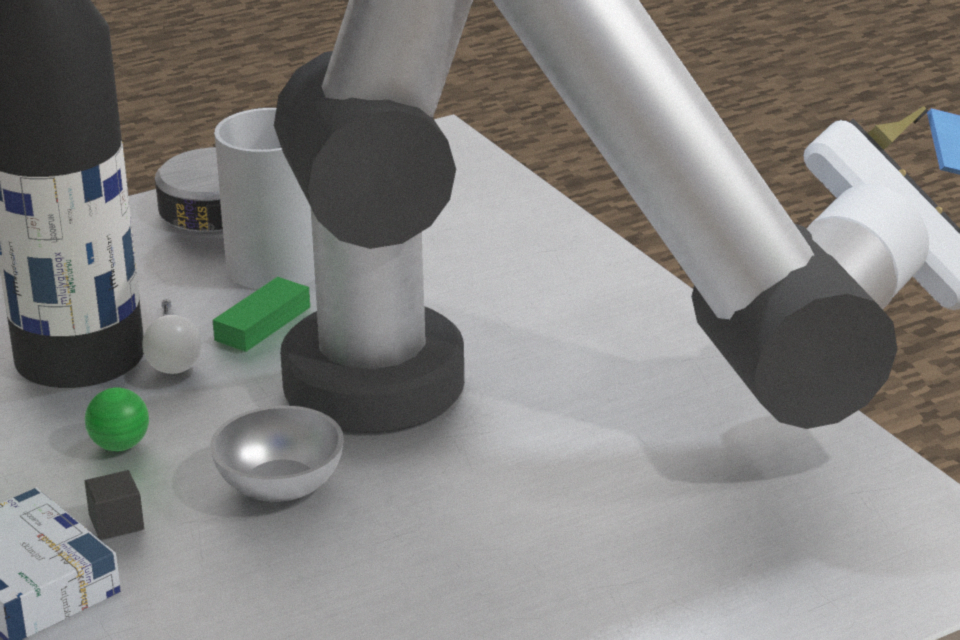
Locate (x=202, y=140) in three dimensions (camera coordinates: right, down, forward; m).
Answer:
(-0.436, -0.282, 3.254)

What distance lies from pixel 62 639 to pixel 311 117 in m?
0.34

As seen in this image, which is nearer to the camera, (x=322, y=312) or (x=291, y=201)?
(x=322, y=312)

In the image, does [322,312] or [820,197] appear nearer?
[322,312]

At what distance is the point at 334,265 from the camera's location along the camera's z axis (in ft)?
4.22

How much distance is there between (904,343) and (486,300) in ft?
4.42

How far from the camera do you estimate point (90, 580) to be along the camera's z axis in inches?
45.61

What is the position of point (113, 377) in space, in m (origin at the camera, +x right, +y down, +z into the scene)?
(-0.243, 0.038, 1.376)

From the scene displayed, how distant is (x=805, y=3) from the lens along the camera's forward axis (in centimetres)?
371.5

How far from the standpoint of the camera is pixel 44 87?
126.1 centimetres

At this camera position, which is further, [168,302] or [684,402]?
[168,302]

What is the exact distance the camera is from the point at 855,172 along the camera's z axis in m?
1.33

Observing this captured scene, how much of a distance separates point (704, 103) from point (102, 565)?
43.7cm

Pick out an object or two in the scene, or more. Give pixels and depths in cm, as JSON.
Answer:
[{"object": "mug", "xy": [261, 204], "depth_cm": 144.4}, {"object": "block", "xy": [114, 504], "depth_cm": 121.2}]

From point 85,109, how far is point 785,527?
0.50m

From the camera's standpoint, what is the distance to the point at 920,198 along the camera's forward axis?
1345mm

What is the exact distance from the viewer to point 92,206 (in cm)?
131.2

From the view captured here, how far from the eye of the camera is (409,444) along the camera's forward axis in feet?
4.28
